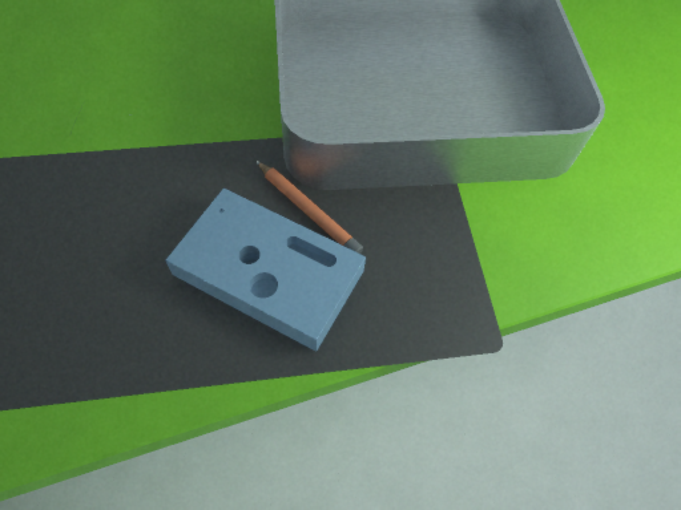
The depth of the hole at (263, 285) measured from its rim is 11mm.
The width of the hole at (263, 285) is 23mm.
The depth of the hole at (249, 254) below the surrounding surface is 25mm.
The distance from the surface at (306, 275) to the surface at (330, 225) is 62mm.
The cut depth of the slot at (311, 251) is 14mm.
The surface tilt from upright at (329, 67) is 90 degrees.
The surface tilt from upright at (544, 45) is 0 degrees.
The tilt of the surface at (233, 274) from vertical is 90 degrees.
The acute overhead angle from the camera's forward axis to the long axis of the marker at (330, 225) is 49 degrees.
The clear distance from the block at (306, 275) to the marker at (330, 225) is 6mm.
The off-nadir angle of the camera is 29 degrees.
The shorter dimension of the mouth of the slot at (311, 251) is 12mm.
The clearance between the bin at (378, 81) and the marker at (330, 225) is 10mm.
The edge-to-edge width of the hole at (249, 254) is 18mm.
